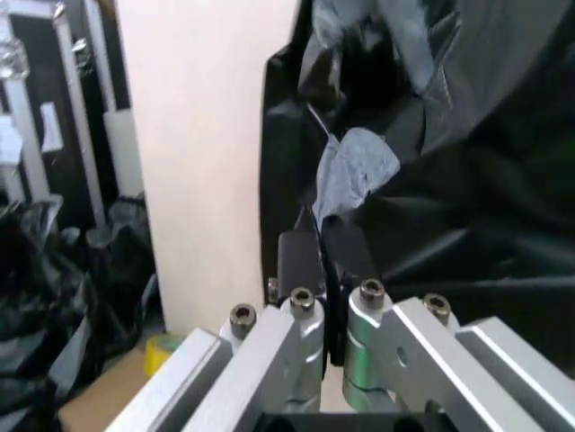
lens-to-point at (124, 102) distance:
125 cm
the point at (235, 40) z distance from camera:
50 cm
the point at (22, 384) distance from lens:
61 cm
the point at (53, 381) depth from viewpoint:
62 cm
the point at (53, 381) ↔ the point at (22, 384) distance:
6 cm
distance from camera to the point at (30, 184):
89 cm
